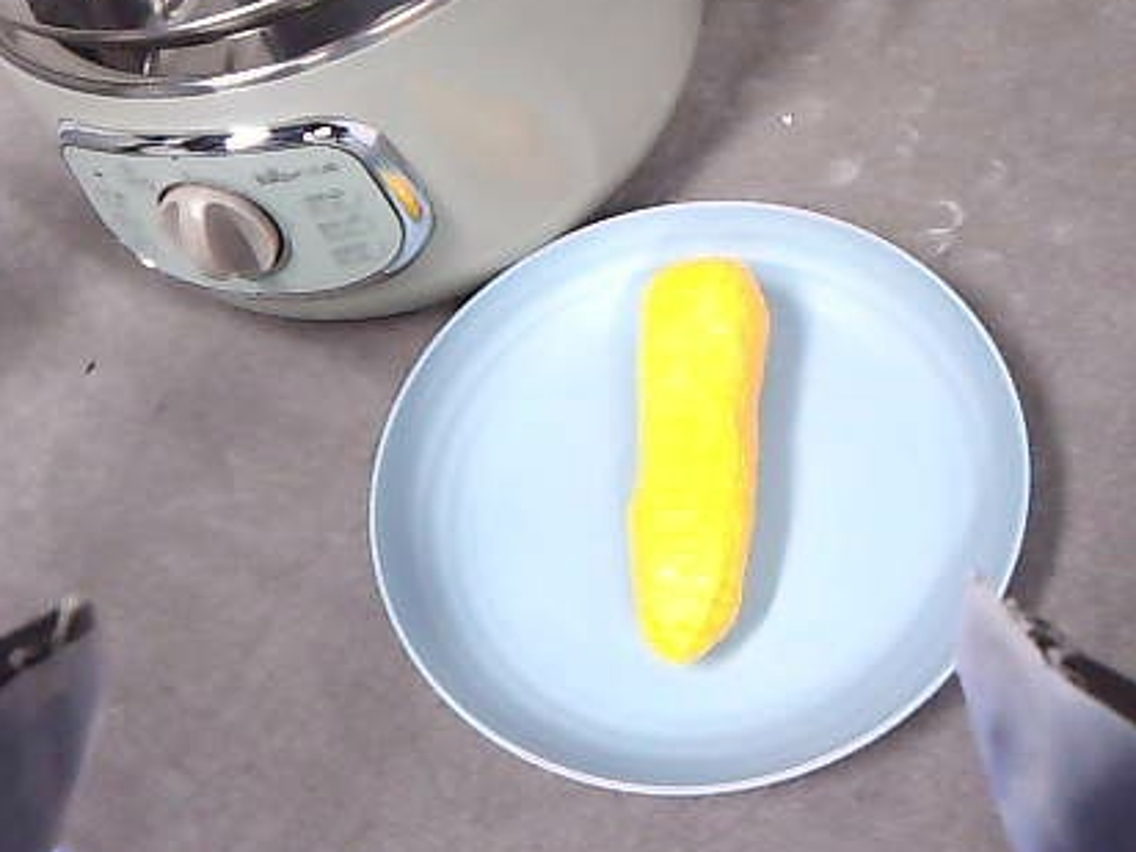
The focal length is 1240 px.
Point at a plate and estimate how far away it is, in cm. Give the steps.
Position in the image: (891, 414)
Endpoints: (370, 497), (1027, 497)
Size in pixels = 1027 − 370 = 657 px
Actual size ≈ 20.1 cm
Depth = focal length × actual size / size in pixels = 1240 × 20.1 / 657 = 37.9 cm
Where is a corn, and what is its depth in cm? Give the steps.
Position in the image: (701, 343)
Endpoints: (679, 663), (709, 261)
Size in pixels = √((709 − 679)² + (663 − 261)²) = 403 px
Actual size ≈ 12.7 cm
Depth = focal length × actual size / size in pixels = 1240 × 12.7 / 403 = 39.1 cm
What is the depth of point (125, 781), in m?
0.398
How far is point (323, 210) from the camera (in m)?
0.388
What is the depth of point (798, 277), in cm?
42.0
